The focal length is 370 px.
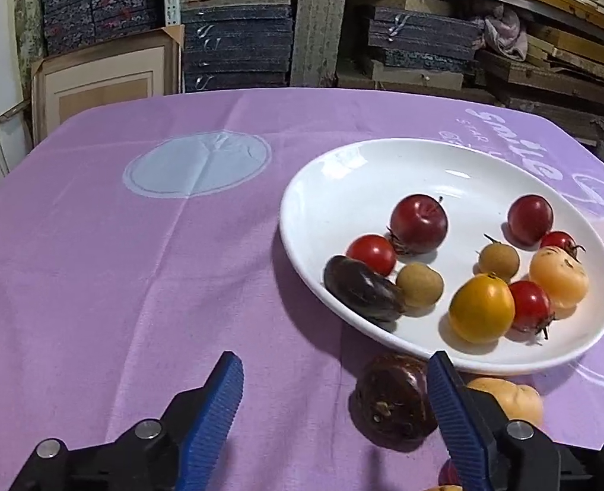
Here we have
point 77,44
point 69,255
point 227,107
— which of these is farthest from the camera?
point 77,44

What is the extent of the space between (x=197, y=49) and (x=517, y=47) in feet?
4.042

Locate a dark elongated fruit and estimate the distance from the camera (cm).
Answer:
(364, 288), 17.7 cm

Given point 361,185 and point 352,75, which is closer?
point 361,185

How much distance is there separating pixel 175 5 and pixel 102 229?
114.8cm

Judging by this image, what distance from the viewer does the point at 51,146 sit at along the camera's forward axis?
17.70 inches

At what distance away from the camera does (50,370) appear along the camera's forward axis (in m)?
0.179

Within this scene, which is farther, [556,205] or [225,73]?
[225,73]

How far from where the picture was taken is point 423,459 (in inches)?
5.77

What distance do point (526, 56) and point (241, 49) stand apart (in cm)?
111.0

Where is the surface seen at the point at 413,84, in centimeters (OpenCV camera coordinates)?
(39.5, -59.3, 119.6)

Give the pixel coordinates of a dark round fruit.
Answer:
(390, 401)

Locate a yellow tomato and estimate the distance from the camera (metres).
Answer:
(482, 307), 0.172 metres

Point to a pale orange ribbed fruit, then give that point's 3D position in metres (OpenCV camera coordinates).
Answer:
(560, 275), at (0.164, 0.018, 0.190)

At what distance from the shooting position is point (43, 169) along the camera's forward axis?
39.3 centimetres

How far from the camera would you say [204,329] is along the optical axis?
0.690 ft

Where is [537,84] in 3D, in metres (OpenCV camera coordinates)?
(0.851, -0.614, 1.047)

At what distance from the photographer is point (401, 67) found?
1.164 meters

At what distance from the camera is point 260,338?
20.6cm

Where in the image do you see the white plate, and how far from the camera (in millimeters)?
(364, 174), 313 millimeters

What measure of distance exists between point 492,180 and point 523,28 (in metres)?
1.363

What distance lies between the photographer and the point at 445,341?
19.1 cm
